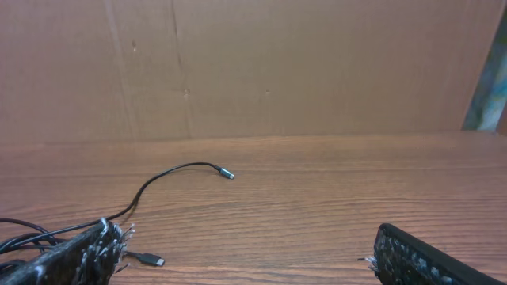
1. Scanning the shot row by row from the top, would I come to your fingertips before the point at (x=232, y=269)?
yes
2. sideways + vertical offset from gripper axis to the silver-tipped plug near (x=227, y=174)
left: 0.05 metres / down: 0.18 metres
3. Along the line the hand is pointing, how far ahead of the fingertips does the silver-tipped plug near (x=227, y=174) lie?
0.33 metres
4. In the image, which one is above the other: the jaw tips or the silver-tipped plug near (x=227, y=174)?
the silver-tipped plug near (x=227, y=174)
